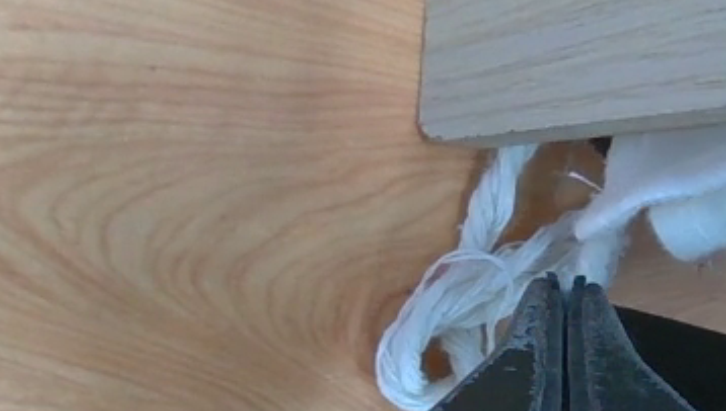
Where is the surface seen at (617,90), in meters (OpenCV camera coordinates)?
(0.038, -0.018, 0.128)

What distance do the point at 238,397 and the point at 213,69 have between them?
60 mm

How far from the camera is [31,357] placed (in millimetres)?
156

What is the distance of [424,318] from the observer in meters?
0.180

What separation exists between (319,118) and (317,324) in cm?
4.0

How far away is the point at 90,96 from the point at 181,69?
15 millimetres

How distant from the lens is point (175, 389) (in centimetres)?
16.5

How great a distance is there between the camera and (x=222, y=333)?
16.8 centimetres

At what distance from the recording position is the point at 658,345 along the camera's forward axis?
0.177 meters

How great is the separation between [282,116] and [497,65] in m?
0.042

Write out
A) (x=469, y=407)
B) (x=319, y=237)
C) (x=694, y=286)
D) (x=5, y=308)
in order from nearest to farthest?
1. (x=469, y=407)
2. (x=5, y=308)
3. (x=319, y=237)
4. (x=694, y=286)

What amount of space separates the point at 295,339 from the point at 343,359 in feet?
0.035

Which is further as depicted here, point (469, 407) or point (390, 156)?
point (390, 156)

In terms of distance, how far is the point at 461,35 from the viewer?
0.565 feet

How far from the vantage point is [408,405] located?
7.09 inches

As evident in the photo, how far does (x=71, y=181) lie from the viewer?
0.159 metres

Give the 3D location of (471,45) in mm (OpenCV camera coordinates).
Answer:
(21, -31, 169)

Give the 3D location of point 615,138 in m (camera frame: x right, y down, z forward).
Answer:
(0.042, -0.011, 0.144)

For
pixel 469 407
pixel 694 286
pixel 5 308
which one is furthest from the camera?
pixel 694 286

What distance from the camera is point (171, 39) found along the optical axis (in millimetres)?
166

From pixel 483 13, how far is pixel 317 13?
0.107 ft

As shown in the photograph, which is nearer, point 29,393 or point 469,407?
point 469,407

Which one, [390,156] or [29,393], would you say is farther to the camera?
[390,156]
